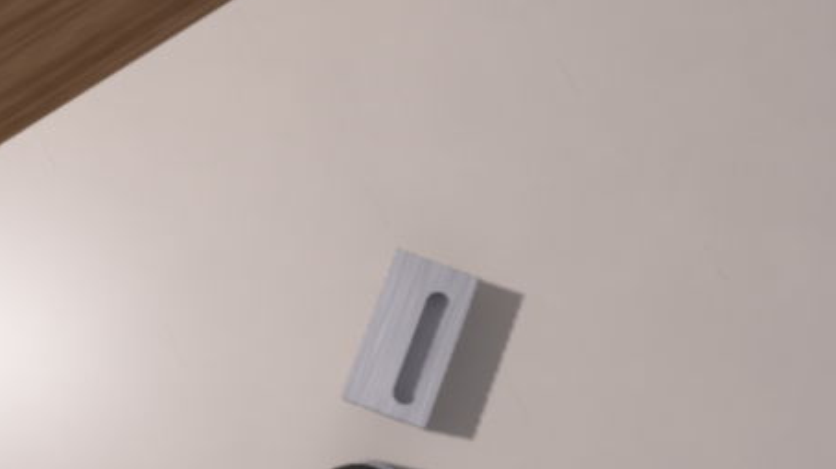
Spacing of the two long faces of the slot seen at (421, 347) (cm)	1.4
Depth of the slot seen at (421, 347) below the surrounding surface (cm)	1.4
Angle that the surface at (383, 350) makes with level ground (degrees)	0
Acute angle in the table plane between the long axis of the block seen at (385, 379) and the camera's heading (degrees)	21
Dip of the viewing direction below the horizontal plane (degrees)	75
